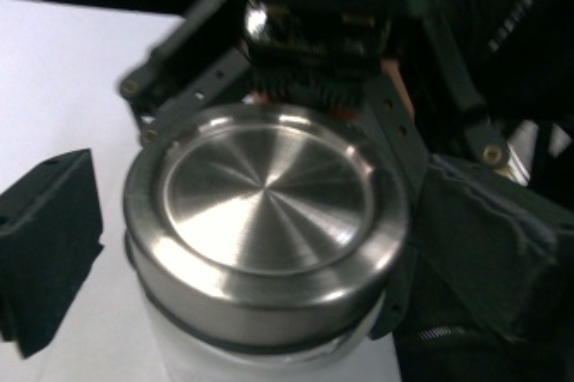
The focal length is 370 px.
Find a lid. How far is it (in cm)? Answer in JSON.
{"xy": [266, 197], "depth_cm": 9.3}
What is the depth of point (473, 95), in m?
0.112
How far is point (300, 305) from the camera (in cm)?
7.5
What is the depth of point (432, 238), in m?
0.087
